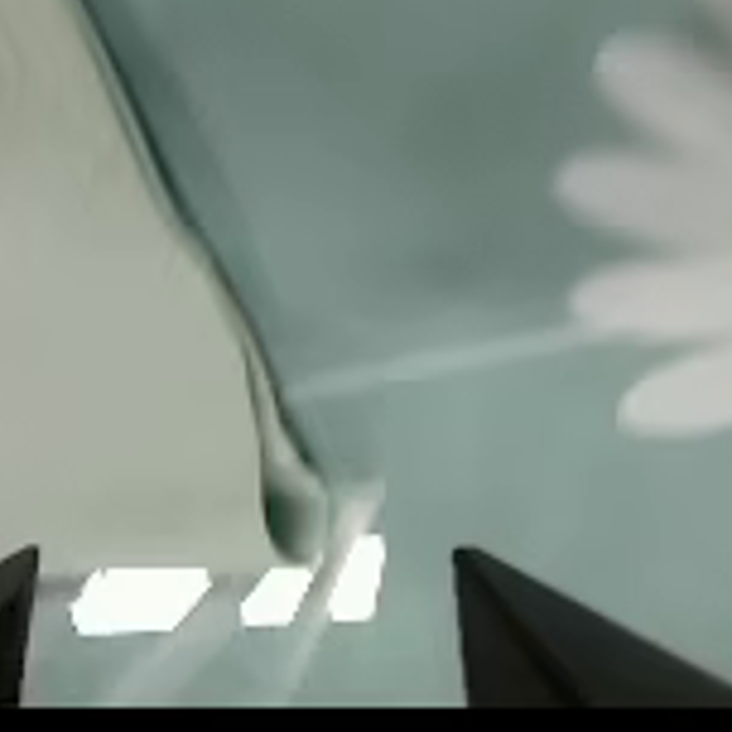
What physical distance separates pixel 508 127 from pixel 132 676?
0.196 m

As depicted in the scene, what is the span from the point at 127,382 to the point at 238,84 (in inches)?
3.07

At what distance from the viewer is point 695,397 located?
7.93 inches

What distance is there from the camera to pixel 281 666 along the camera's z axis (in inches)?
10.99

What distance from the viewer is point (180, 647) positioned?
0.292 meters

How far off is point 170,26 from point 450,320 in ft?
0.251

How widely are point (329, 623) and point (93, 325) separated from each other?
91 mm

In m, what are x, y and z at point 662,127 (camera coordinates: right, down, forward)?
(0.046, -0.038, 0.181)

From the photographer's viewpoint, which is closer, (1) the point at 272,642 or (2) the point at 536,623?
(2) the point at 536,623

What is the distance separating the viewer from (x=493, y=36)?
18.2 cm

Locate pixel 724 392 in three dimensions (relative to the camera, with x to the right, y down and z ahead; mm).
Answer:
(61, 5, 199)

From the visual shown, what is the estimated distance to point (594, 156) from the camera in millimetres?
187

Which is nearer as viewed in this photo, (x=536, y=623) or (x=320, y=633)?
(x=536, y=623)

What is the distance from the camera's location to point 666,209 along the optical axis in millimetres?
187

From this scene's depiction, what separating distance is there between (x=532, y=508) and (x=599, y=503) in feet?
0.045

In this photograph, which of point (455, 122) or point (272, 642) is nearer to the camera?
point (455, 122)

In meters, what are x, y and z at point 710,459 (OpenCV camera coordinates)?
(0.061, 0.017, 0.206)

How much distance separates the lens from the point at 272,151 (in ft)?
0.687

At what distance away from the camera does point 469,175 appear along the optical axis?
0.645ft

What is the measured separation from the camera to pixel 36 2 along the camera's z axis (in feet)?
0.697

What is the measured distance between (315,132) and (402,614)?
11.4 cm
